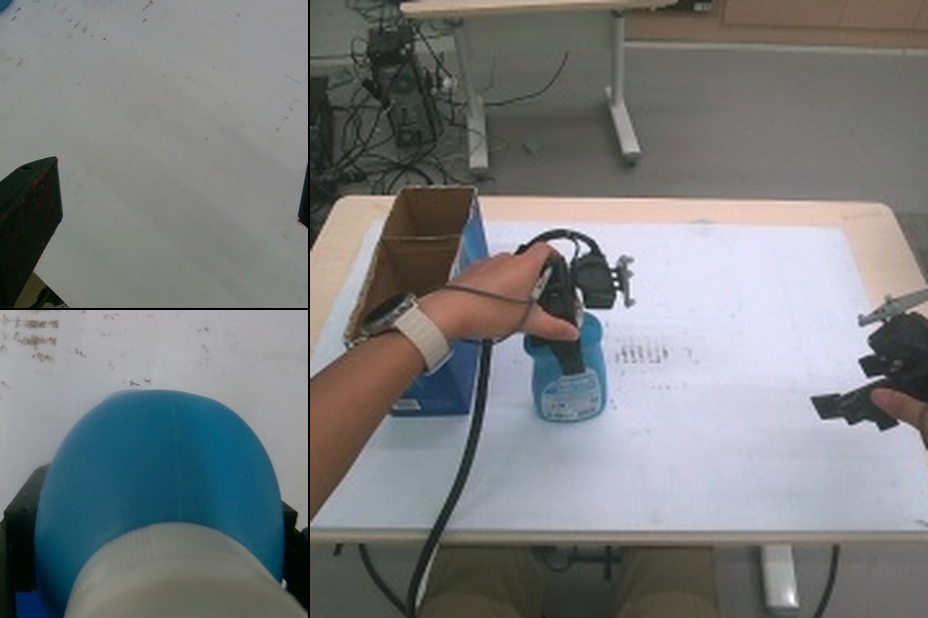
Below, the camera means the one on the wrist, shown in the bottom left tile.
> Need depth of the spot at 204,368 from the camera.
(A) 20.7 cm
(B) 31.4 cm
(A)
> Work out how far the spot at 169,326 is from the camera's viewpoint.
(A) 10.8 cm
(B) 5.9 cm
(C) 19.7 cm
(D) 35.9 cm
(C)
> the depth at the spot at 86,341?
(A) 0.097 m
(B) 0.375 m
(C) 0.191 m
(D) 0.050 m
(C)
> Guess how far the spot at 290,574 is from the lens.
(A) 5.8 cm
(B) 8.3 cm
(B)
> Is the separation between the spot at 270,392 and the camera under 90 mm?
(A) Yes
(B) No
(B)
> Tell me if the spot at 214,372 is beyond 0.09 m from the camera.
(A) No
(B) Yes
(B)
